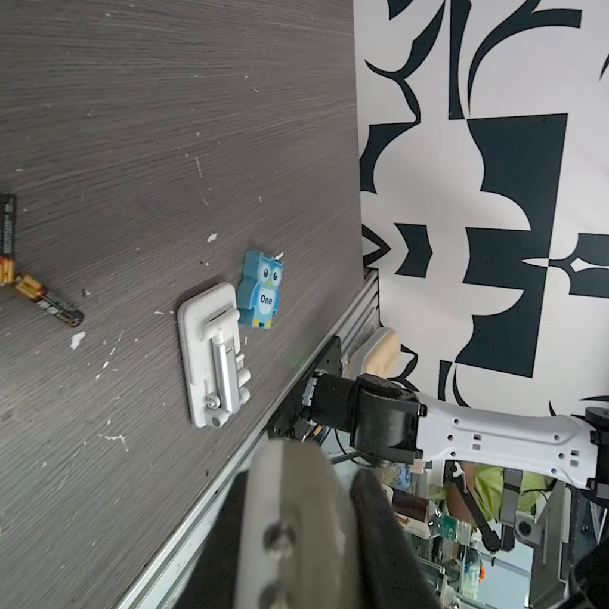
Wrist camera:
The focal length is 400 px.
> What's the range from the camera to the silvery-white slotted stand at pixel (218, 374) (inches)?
13.7 in
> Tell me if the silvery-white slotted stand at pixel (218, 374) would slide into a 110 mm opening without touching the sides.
Yes
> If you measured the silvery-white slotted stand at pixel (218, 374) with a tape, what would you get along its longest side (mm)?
110 mm
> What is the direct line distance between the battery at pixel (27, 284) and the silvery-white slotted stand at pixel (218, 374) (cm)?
17.3 cm
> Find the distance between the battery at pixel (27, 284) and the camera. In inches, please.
8.4 in
